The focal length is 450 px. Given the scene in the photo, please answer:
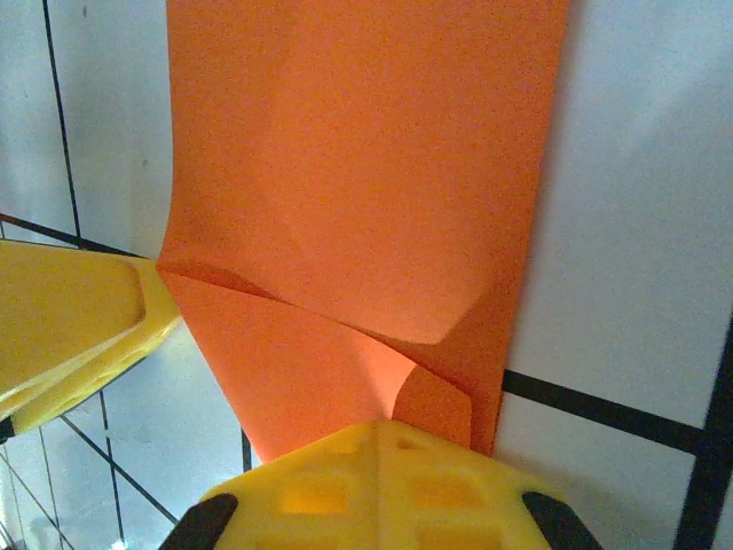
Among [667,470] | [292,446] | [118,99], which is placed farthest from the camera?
[118,99]

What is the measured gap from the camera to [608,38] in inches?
2.23

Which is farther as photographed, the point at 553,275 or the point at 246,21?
the point at 246,21

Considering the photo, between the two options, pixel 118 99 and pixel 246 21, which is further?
pixel 118 99

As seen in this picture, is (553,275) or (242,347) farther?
(242,347)

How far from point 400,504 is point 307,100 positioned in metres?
0.073

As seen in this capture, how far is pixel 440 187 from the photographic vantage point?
75mm

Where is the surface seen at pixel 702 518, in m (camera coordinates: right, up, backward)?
(0.046, -0.032, -0.061)

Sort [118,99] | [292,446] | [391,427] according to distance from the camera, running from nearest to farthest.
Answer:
[391,427] < [292,446] < [118,99]

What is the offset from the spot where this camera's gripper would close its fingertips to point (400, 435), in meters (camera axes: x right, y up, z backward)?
(0.004, 0.006, 0.011)

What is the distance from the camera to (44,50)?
6.31 inches

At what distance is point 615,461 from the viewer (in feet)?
0.218

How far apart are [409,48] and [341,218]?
0.032 metres

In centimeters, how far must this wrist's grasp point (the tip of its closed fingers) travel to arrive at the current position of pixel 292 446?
2.6

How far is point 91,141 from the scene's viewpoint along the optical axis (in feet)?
0.499

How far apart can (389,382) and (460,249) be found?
0.030m

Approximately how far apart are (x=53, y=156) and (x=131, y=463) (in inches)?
5.03

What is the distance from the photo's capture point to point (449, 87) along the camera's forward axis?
71mm

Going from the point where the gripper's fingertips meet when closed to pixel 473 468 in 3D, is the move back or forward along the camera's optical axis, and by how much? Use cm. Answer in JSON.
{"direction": "back", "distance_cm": 2.3}

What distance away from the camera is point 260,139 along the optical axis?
0.100 metres

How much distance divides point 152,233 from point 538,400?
119 millimetres

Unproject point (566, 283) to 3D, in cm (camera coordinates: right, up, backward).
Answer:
(2.9, -0.1, -6.6)

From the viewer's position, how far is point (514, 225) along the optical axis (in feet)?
0.225

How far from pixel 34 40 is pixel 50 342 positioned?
13.8 centimetres

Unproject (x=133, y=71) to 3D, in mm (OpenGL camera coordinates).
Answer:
(-66, 59, -127)

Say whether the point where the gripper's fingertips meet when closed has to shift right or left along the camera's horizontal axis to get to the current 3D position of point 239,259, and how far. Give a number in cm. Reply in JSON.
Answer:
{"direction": "left", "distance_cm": 3.3}

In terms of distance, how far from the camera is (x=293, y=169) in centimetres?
9.5
